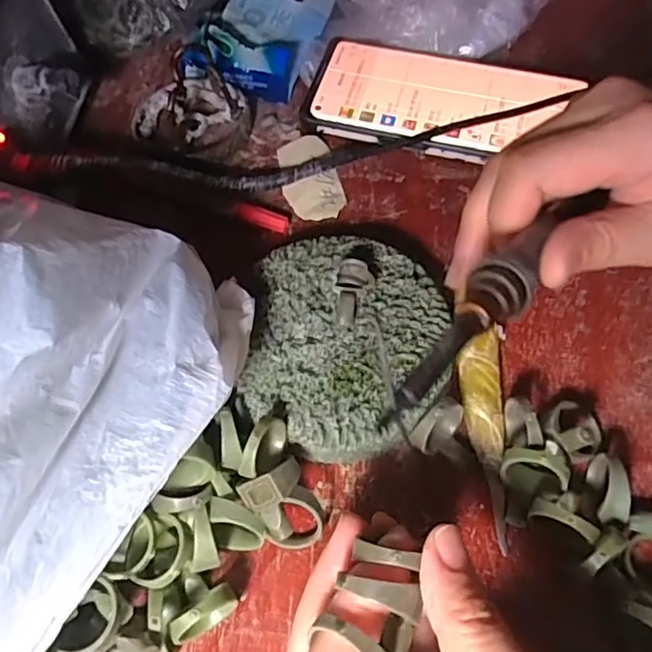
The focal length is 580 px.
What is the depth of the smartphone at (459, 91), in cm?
34.0
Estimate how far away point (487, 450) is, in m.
0.241
